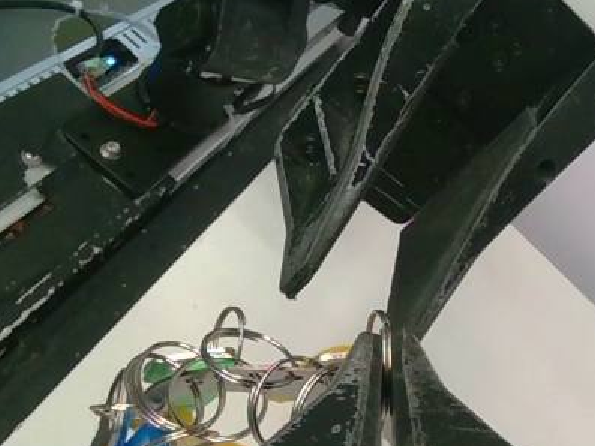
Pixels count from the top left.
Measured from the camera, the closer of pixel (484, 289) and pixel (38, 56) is pixel (38, 56).
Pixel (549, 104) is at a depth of 0.21m.
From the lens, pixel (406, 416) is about 0.09m away.
